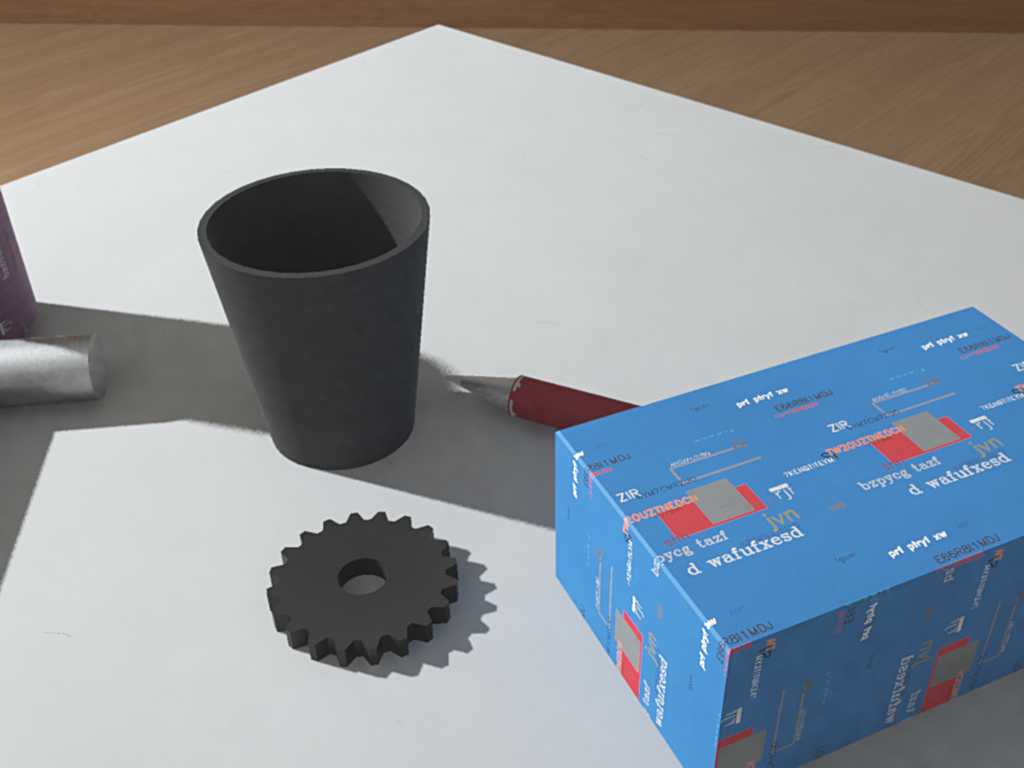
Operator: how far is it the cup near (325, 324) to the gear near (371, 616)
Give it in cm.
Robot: I'd say 9.5 cm.
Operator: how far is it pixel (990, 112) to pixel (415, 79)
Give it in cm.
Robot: I'd say 228.2 cm.
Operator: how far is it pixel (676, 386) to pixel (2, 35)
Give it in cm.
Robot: I'd say 330.6 cm.
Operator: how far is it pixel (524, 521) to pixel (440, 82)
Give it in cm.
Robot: I'd say 41.2 cm.
